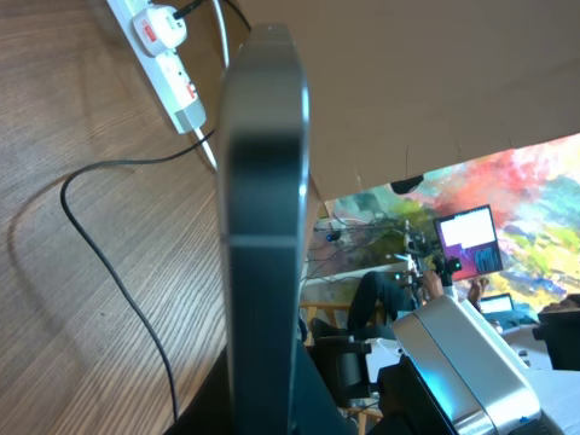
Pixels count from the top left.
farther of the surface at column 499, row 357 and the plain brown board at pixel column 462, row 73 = The plain brown board at pixel column 462, row 73.
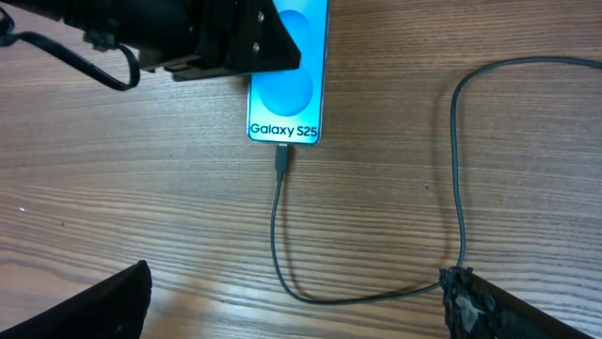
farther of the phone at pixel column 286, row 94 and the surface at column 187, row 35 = The phone at pixel column 286, row 94.
